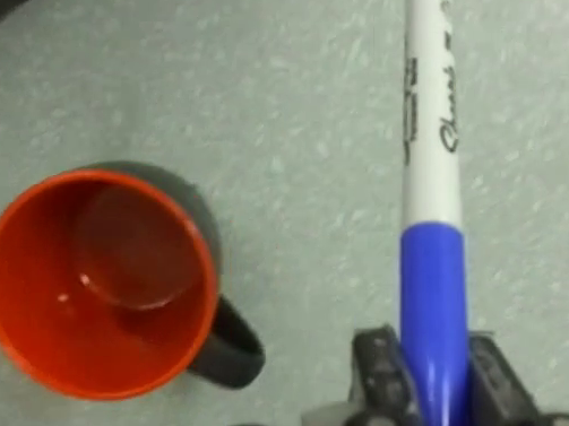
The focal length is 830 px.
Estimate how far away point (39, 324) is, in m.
0.342
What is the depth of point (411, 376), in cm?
15.1
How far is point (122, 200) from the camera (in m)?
0.376
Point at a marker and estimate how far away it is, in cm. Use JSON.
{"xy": [433, 259], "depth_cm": 16.6}
